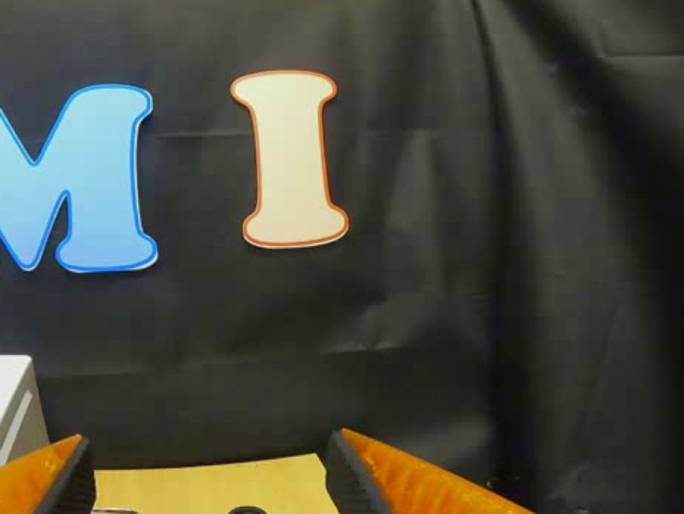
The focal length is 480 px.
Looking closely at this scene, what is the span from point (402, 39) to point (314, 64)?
175mm

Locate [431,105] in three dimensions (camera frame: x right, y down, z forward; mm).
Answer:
(160, -274, 734)

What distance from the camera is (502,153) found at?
0.710 metres

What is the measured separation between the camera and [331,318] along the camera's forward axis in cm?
71.1

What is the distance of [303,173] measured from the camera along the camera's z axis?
26.68 inches

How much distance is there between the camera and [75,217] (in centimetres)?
54.8

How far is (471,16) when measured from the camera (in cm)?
71.7

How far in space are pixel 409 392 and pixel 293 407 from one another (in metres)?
0.196

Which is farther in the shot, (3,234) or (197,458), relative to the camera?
(197,458)

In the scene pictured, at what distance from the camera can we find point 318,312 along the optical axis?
702mm

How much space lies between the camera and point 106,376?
58.0cm

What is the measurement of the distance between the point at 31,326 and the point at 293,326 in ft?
1.239

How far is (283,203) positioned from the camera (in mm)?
669

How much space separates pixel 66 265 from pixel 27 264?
0.057m

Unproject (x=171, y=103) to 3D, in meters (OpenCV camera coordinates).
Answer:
(-0.226, -0.243, 0.589)

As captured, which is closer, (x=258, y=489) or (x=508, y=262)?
(x=258, y=489)

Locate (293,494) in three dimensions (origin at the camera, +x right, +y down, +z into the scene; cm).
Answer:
(-4.4, 36.5, 57.0)

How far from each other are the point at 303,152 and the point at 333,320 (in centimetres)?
28.6

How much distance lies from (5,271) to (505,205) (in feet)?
2.429

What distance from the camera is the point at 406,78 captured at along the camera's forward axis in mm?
724

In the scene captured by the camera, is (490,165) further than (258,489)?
Yes
